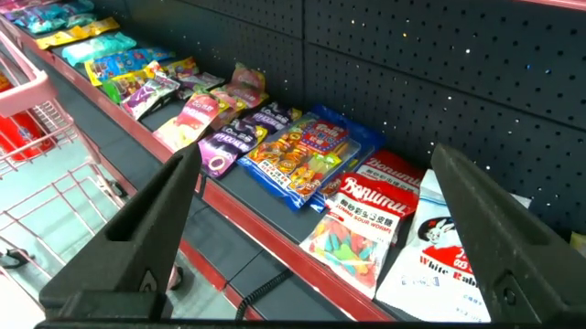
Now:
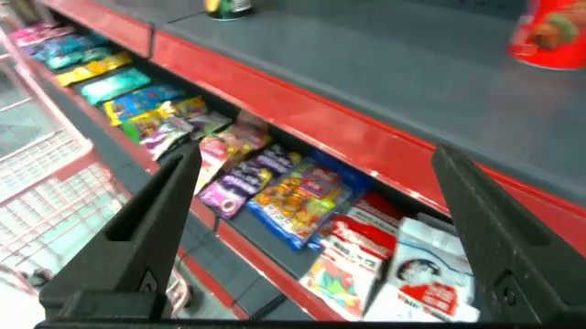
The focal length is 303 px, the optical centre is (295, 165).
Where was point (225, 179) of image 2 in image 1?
[215, 137]
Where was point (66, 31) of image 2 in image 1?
[51, 0]
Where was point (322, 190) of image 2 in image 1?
[326, 145]
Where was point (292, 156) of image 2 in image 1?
[292, 113]
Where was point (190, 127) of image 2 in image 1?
[178, 84]
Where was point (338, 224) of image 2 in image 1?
[345, 180]
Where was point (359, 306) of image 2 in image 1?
[372, 273]
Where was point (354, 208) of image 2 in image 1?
[364, 166]
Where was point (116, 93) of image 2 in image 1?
[99, 55]
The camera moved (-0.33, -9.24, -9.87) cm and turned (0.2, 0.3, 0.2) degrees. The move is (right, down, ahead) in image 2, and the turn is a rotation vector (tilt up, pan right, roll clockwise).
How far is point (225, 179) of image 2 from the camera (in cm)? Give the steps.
Same point in image 1: (215, 137)
Lens distortion: small
Without the rotation = (215, 137) rotated by (-0.2, -0.3, -0.2) degrees = (213, 138)
Disparity in y = 138 - 179 = -41 px
Pixels from centre = 138 - 165 = -27 px
Depth = (focal length * move down - pixels from centre * move ahead) / disparity = (303 * (-9.24) - (-27) * (-9.87)) / (-41) = (-2799.72 - 266.49) / (-41) = -3066.21 / (-41) = 74.8 cm
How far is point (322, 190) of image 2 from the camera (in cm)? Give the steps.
Same point in image 1: (326, 145)
Lens distortion: small
Without the rotation = (326, 145) rotated by (-0.2, -0.3, -0.2) degrees = (324, 146)
Disparity in y = 146 - 190 = -44 px
Pixels from centre = 146 - 165 = -19 px
Depth = (focal length * move down - pixels from centre * move ahead) / disparity = (303 * (-9.24) - (-19) * (-9.87)) / (-44) = (-2799.72 - 187.53) / (-44) = -2987.25 / (-44) = 67.9 cm
